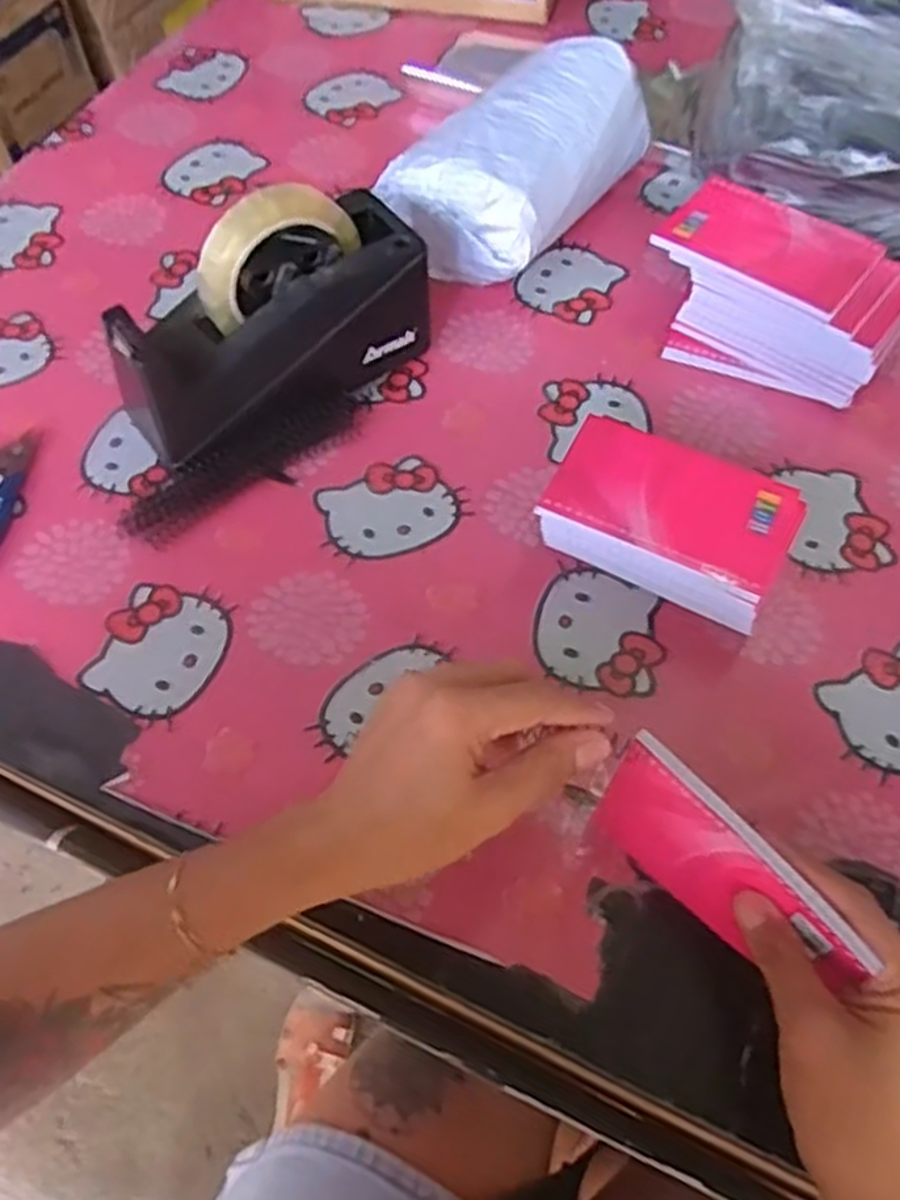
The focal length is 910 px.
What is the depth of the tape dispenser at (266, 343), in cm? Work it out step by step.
Edge pixels: (115, 377), (424, 242)
Actual span ~ 20.9 cm
Apparent span = sqrt((424 - 115)**2 + (377 - 242)**2) = 337 px
Depth = focal length * actual span / apparent span = 910 * 20.9 / 337 = 56.4 cm
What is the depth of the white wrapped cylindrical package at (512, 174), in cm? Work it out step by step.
Edge pixels: (416, 233), (634, 68)
Actual span ~ 20.0 cm
Apparent span = sqrt((634 - 416)**2 + (233 - 68)**2) = 273 px
Depth = focal length * actual span / apparent span = 910 * 20.0 / 273 = 66.7 cm
